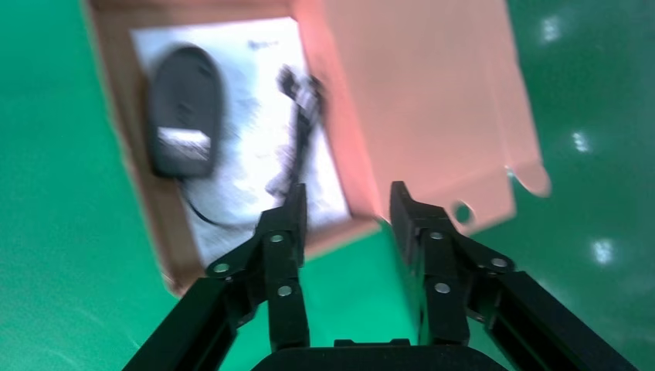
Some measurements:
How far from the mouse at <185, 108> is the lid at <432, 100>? 22.8 cm.
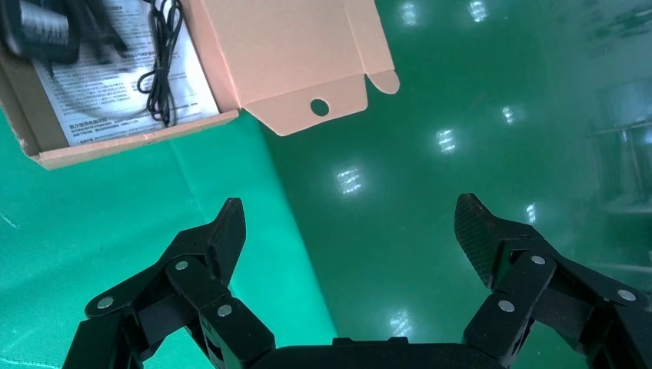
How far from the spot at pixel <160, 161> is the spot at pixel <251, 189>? 10.3 cm.
